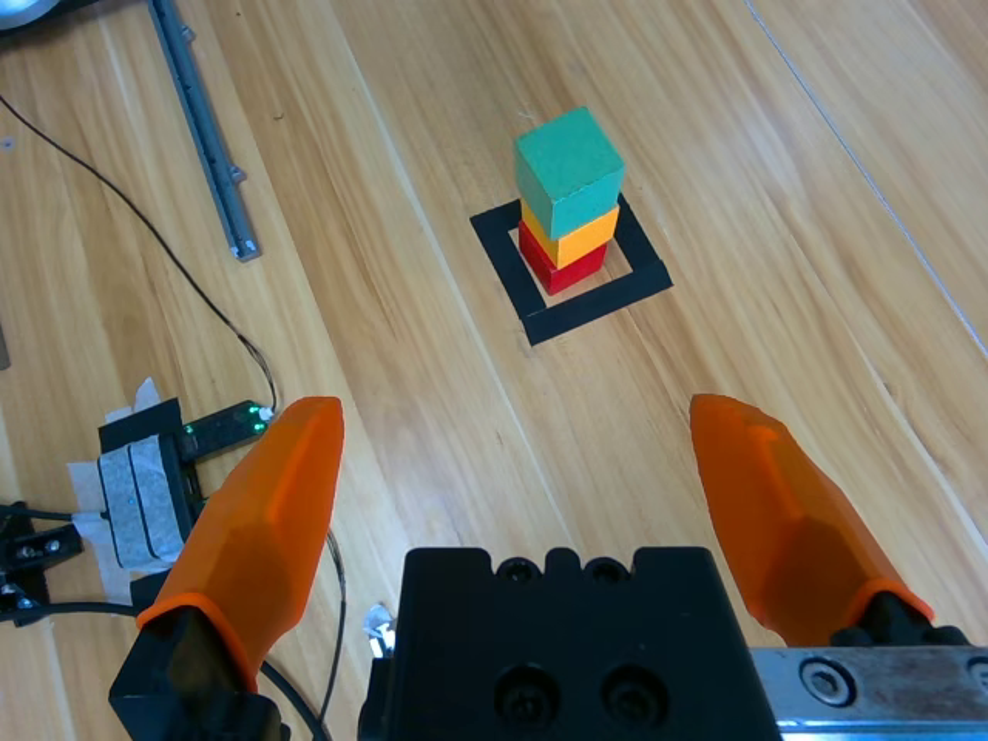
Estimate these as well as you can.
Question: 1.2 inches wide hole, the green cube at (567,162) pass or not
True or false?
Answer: false

